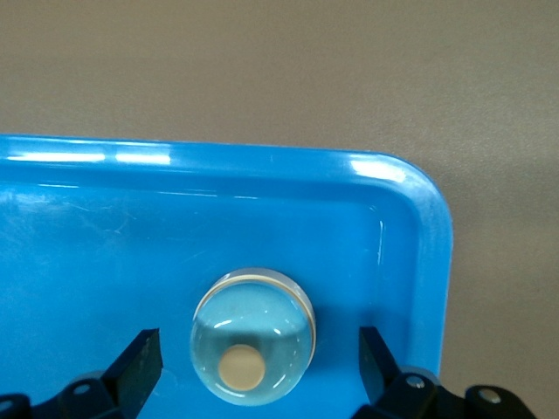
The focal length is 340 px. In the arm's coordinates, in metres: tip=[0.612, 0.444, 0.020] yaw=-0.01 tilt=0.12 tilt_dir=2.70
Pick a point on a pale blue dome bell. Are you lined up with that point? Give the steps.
Pale blue dome bell: pixel (253, 347)
Going straight down, the gripper lands at: (259, 333)
Error right in the picture ≈ 0.000 m
Error up in the picture ≈ 0.003 m
Picture right, in the arm's axes = (cos(yaw), sin(yaw)) = (cos(-0.01), sin(-0.01)) = (1.000, -0.010)
Picture up, in the arm's axes = (-sin(yaw), cos(yaw)) = (0.010, 1.000)
Move = error right · picture right + error up · picture up = 0.000 · (1.000, -0.010) + 0.003 · (0.010, 1.000) = (0.000, 0.003) m
New position = tip + move = (0.612, 0.444) + (0.000, 0.003) = (0.612, 0.447) m
Length of the move = √(0.000² + 0.003²) = 0.003 m
Lined up (within 0.02 m)? 0.003 < 0.02, so yes
